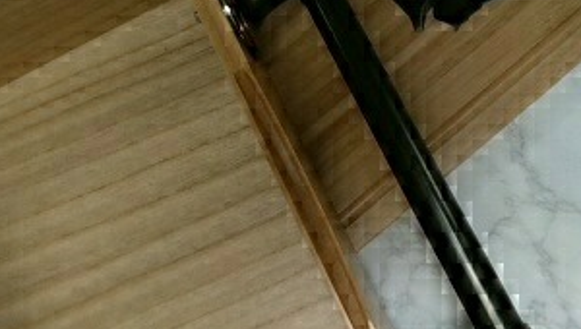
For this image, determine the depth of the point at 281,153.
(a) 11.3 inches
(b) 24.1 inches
a

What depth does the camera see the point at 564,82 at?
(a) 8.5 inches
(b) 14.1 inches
b

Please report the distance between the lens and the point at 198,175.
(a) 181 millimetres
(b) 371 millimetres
b

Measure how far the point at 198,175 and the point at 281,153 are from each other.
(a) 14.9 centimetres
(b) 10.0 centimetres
b

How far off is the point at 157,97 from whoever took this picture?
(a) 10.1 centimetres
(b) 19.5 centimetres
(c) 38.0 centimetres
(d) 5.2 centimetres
c

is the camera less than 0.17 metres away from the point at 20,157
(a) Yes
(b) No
b

